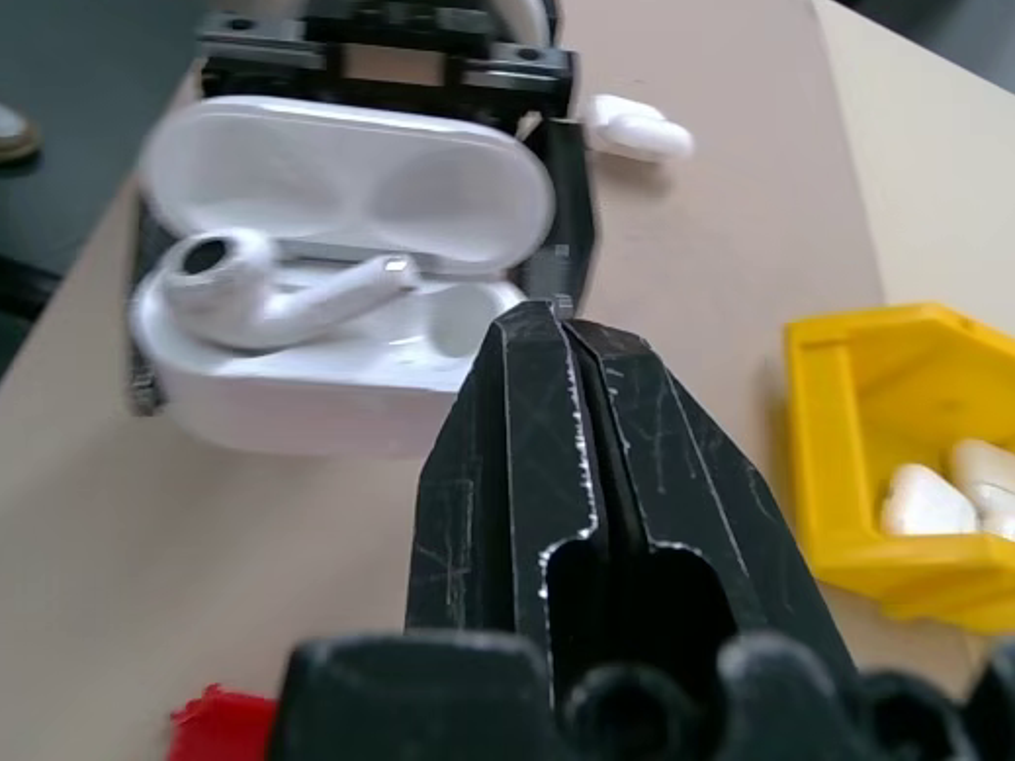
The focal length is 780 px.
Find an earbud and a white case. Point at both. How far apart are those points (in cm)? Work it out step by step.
Earbud: at (225, 300), depth ≈ 9.9 cm
White case: at (351, 184), depth ≈ 11.1 cm
Gap in the image plane ≈ 2.1 cm
Depth gap = 11.1 − 9.9 = 1.2 cm
Straight-line distance = √(gap in the image plane² + depth gap²) = √(2.1² + 1.2²) = 2.4 cm
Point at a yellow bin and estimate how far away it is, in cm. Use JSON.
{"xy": [890, 384], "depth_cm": 35.9}
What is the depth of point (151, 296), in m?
0.102
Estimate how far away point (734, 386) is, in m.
0.349
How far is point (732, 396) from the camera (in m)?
0.345
